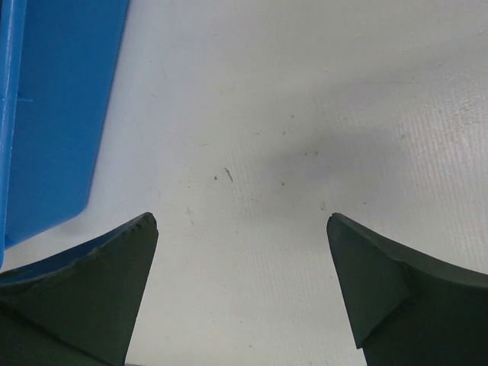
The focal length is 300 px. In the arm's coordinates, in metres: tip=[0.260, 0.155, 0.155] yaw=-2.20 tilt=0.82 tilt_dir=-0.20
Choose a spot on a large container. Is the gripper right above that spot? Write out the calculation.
Large container: pixel (59, 43)
Spot straight below the gripper: (304, 183)
Offset right in the picture: about -0.198 m
Offset up in the picture: about 0.122 m
Picture right, in the arm's axes = (cos(yaw), sin(yaw)) = (cos(-2.20), sin(-2.20)) = (-0.589, -0.808)
Picture up, in the arm's axes = (-sin(yaw), cos(yaw)) = (0.808, -0.589)
Move = offset right * picture right + offset up * picture up = -0.198 * (-0.589, -0.808) + 0.122 * (0.808, -0.589) = (0.215, 0.088) m
Goal = tip + move = (0.260, 0.155) + (0.215, 0.088) = (0.475, 0.243) m
Distance to move = sqrt(0.215^2 + 0.088^2) = 0.232 m
Lined up (within 0.02 m)? 0.232 >= 0.02, so no
